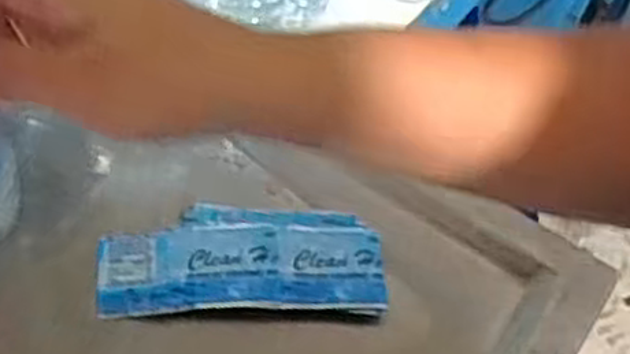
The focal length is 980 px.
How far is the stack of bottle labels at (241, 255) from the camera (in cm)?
54.0
